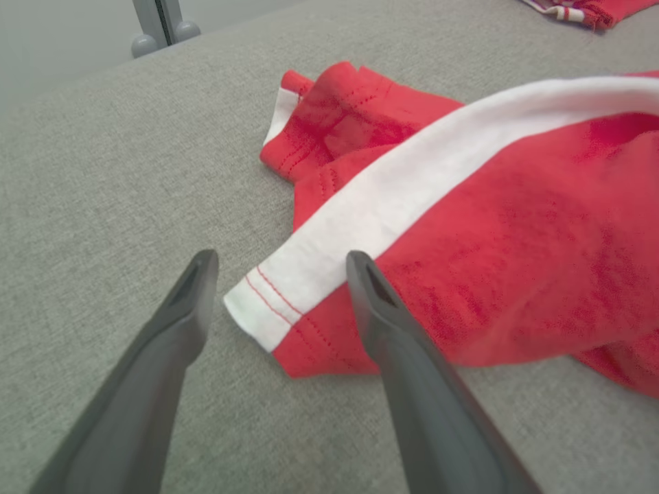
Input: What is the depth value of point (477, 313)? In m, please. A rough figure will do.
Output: Its depth is about 0.10 m.
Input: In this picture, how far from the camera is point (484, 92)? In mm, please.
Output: That's 215 mm.
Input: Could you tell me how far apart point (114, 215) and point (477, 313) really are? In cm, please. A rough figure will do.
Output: ~15 cm
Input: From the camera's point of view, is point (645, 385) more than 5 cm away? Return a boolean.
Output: True
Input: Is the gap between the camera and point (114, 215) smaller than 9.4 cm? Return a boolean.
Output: False
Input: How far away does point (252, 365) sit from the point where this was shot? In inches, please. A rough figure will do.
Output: 5 in from the camera.
